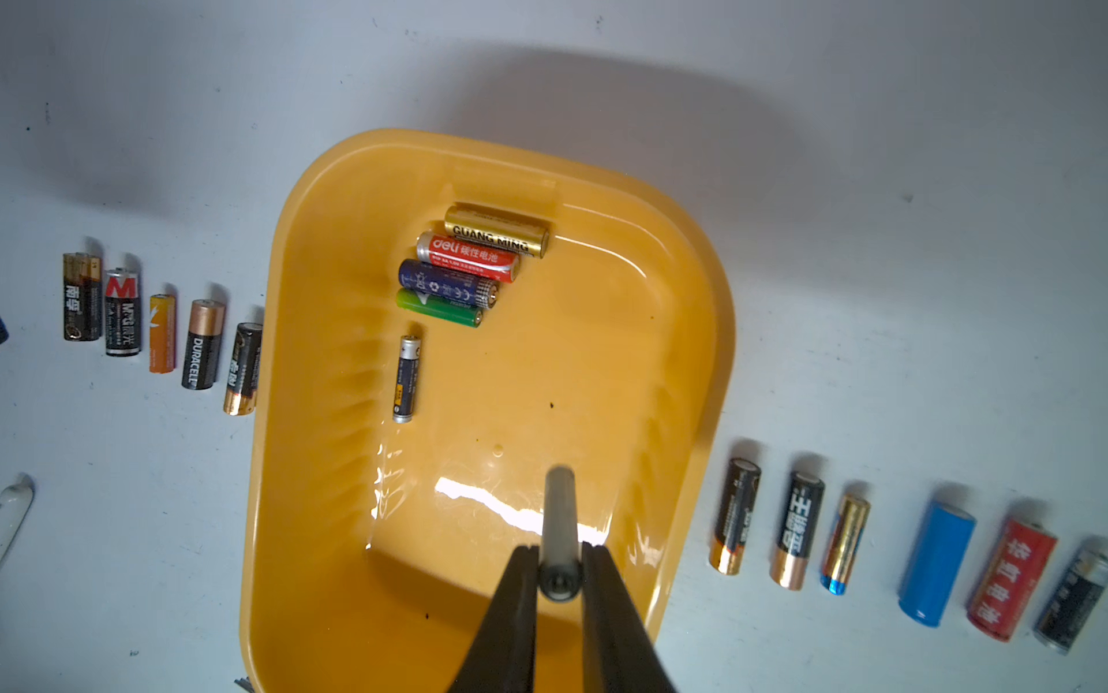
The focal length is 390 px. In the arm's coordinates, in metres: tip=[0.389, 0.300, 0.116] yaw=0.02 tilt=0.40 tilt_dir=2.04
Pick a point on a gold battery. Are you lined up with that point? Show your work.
Gold battery: pixel (482, 224)
Going straight down, the gripper lands at: (554, 566)
Offset right in the image ~ -0.049 m
Offset up in the image ~ 0.092 m
Image right, in the arm's axes = (cos(yaw), sin(yaw)) = (cos(0.02), sin(0.02)) = (1.000, 0.020)
Image up, in the arm's axes = (-sin(yaw), cos(yaw)) = (-0.020, 1.000)
Move = offset right * image right + offset up * image up = -0.049 * (1.000, 0.020) + 0.092 * (-0.020, 1.000) = (-0.051, 0.091) m
Target = tip + move = (0.389, 0.300) + (-0.051, 0.091) = (0.338, 0.391) m
Length of the move = sqrt((-0.051)**2 + 0.091**2) = 0.104 m
Lined up (within 0.02 m)? 0.104 >= 0.02, so no
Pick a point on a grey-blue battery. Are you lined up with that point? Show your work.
Grey-blue battery: pixel (452, 284)
Going straight down, the gripper lands at: (554, 566)
Offset right in the image ~ -0.064 m
Offset up in the image ~ 0.066 m
Image right, in the arm's axes = (cos(yaw), sin(yaw)) = (cos(0.02), sin(0.02)) = (1.000, 0.020)
Image up, in the arm's axes = (-sin(yaw), cos(yaw)) = (-0.020, 1.000)
Move = offset right * image right + offset up * image up = -0.064 * (1.000, 0.020) + 0.066 * (-0.020, 1.000) = (-0.065, 0.065) m
Target = tip + move = (0.389, 0.300) + (-0.065, 0.065) = (0.324, 0.365) m
Length of the move = sqrt((-0.065)**2 + 0.065**2) = 0.092 m
Lined up (within 0.02 m)? 0.092 >= 0.02, so no
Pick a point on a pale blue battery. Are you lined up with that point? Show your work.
Pale blue battery: pixel (948, 525)
Going straight down, the gripper lands at: (554, 566)
Offset right in the image ~ 0.150 m
Offset up in the image ~ -0.027 m (as if seen from straight overhead; perspective puts the point's pixel above the landing spot)
Image right, in the arm's axes = (cos(yaw), sin(yaw)) = (cos(0.02), sin(0.02)) = (1.000, 0.020)
Image up, in the arm's axes = (-sin(yaw), cos(yaw)) = (-0.020, 1.000)
Move = offset right * image right + offset up * image up = 0.150 * (1.000, 0.020) + (-0.027) * (-0.020, 1.000) = (0.151, -0.024) m
Target = tip + move = (0.389, 0.300) + (0.151, -0.024) = (0.540, 0.276) m
Length of the move = sqrt(0.151**2 + (-0.024)**2) = 0.153 m
Lined up (within 0.02 m)? 0.153 >= 0.02, so no
